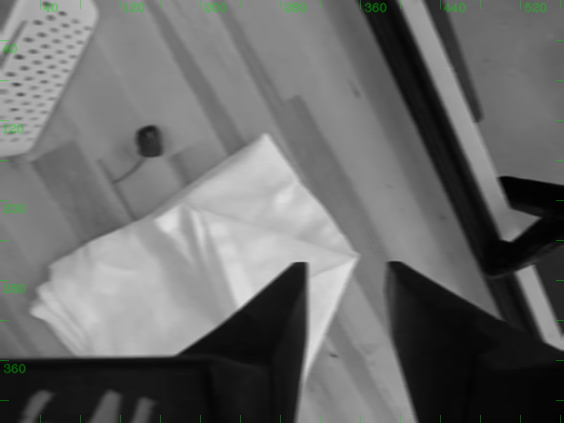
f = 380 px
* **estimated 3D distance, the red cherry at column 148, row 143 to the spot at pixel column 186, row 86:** 5.1 cm
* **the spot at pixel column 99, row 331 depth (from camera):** 31.4 cm
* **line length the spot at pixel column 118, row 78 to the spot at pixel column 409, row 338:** 28.6 cm
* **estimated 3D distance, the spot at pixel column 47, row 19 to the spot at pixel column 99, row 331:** 22.3 cm
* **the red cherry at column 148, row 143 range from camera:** 28.1 cm
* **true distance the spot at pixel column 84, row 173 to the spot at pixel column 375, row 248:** 23.4 cm
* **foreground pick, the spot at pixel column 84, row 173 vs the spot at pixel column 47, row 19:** the spot at pixel column 47, row 19
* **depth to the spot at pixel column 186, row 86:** 29.1 cm
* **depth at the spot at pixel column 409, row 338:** 8.3 cm
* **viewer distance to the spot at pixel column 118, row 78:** 29.1 cm
